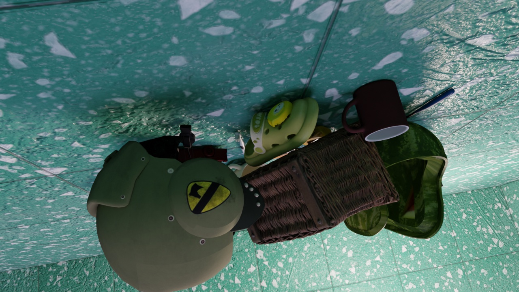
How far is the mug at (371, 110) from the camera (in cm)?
63.1
